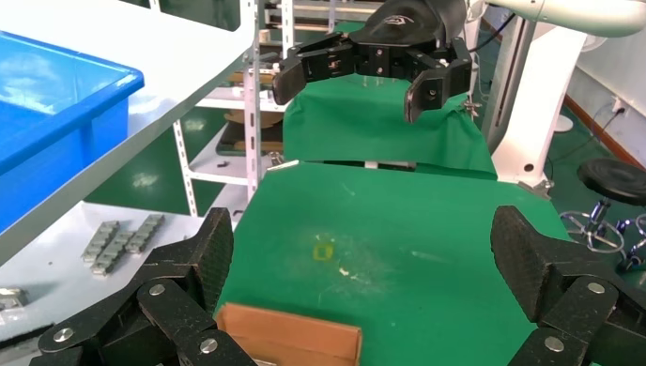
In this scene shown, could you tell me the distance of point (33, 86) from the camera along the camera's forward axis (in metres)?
0.402

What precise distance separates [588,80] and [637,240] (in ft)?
5.417

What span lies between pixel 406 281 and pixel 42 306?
2.003ft

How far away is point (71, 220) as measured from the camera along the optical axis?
0.891m

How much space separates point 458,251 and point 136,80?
0.543 m

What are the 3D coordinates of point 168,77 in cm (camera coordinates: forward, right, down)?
(54.7, -20.4, -13.9)

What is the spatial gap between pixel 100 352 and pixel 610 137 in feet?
11.126

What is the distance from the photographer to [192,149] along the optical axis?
2.575 metres

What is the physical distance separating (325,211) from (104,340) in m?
0.668

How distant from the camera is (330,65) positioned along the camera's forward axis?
0.344m

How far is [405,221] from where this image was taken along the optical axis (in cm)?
74.3

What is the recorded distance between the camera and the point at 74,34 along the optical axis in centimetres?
59.3

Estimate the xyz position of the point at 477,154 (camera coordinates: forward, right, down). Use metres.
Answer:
(1.283, 0.490, -0.090)

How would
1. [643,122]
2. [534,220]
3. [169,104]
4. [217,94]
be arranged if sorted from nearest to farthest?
[169,104]
[534,220]
[217,94]
[643,122]

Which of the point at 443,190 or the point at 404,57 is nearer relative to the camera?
the point at 404,57

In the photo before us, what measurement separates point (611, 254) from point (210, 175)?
1.851m

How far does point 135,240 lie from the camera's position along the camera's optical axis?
82.2 centimetres

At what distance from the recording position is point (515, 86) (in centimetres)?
172.8

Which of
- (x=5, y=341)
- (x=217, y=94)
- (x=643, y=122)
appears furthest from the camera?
(x=643, y=122)

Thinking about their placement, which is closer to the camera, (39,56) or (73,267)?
(39,56)

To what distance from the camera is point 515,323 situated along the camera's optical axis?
55.6 cm

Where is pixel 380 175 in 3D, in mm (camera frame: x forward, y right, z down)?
(885, 126, -17)

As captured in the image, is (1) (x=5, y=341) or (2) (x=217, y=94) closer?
(1) (x=5, y=341)
